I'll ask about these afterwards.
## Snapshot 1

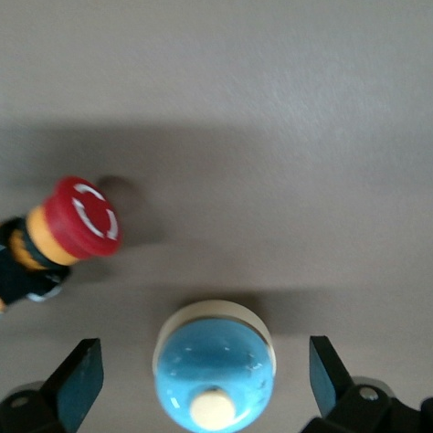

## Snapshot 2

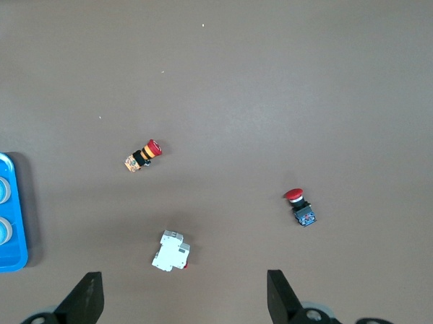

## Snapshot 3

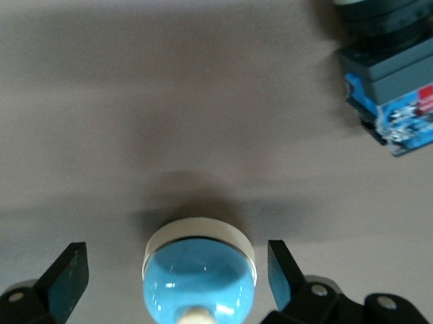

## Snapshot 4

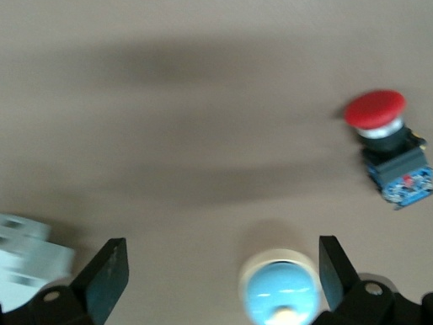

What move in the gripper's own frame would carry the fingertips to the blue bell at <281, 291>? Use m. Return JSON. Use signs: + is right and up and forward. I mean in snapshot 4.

{"right_m": 0.039, "up_m": -0.073, "forward_m": 0.068}

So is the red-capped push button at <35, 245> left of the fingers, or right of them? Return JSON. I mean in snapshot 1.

{"answer": "left"}

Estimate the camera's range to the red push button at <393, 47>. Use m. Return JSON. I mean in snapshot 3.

{"answer_m": 0.099}

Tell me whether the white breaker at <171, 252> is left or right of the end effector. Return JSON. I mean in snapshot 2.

{"answer": "left"}

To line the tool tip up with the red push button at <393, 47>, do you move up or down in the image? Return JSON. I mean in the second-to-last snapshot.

{"answer": "up"}

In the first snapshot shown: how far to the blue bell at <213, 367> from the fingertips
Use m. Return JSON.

{"answer_m": 0.012}

